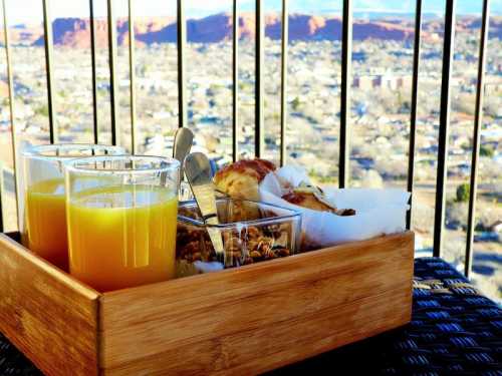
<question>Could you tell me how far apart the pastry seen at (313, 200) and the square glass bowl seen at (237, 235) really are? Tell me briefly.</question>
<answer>Estimated: 134 mm.</answer>
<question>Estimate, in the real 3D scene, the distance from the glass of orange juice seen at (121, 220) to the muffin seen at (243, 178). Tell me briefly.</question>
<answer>Straight line: 212 mm.</answer>
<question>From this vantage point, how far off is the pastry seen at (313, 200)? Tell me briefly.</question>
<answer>838 mm.</answer>
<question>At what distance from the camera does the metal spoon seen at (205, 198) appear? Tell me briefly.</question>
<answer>The camera is 756 mm from the metal spoon seen at (205, 198).</answer>
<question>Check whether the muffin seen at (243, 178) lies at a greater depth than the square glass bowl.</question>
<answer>Yes.</answer>
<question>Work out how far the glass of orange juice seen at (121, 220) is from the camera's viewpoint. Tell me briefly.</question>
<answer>676 mm from the camera.</answer>
